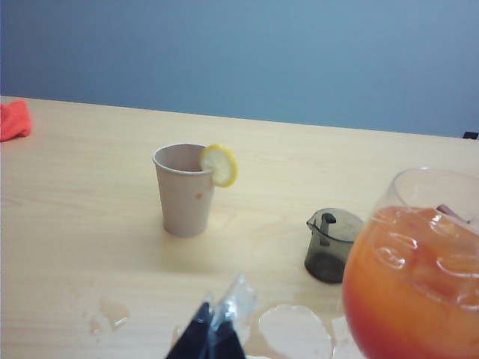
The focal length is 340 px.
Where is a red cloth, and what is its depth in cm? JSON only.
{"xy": [16, 123], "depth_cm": 58.5}
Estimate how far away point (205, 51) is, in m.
1.696
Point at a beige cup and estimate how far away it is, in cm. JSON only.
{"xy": [187, 188], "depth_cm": 36.3}
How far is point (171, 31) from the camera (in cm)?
163.2
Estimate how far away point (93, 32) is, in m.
1.610
